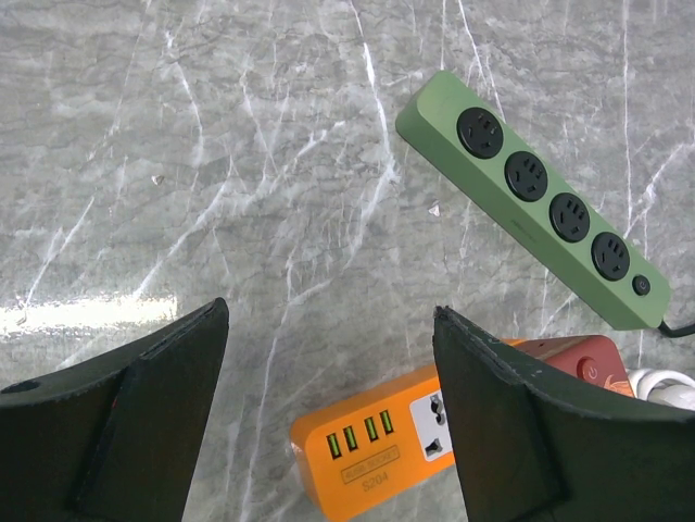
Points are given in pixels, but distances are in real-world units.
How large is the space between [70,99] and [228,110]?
8.3 cm

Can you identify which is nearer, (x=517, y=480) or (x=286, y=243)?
(x=517, y=480)

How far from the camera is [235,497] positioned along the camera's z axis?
0.223 m

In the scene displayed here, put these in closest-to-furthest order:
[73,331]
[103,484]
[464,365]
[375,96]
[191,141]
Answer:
1. [103,484]
2. [464,365]
3. [73,331]
4. [191,141]
5. [375,96]

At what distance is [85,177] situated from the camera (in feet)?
0.732

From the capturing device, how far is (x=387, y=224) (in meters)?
0.282

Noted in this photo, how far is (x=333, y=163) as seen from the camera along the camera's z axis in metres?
0.276

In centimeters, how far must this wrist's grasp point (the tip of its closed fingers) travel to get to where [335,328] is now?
11.0

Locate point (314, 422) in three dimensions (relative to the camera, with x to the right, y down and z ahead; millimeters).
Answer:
(-16, 81, 218)

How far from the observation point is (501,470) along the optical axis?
8.5cm

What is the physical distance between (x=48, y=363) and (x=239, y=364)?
0.091m

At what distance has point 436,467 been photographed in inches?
8.95

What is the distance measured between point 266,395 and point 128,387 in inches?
6.35

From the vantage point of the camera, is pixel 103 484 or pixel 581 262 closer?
pixel 103 484

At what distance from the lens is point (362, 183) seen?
0.281 m

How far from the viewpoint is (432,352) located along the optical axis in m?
0.278

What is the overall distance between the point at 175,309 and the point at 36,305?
6.4 cm

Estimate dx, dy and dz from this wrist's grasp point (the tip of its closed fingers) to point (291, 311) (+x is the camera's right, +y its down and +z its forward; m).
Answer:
(-0.026, 0.010, 0.101)

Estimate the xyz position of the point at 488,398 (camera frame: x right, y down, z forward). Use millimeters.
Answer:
(31, 30, 93)

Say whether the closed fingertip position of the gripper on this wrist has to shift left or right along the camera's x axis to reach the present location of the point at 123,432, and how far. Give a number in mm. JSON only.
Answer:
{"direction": "left", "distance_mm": 37}

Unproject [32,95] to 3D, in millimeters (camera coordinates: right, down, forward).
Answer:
(-165, -88, 221)

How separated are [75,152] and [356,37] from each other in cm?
19.7

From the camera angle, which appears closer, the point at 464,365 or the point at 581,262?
the point at 464,365

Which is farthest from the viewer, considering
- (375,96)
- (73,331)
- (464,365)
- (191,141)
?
(375,96)

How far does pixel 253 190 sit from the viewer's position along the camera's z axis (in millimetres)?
254

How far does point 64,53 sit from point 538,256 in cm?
32.9

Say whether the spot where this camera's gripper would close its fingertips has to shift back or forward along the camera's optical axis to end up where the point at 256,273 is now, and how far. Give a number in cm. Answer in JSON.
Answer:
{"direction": "forward", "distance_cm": 9.7}
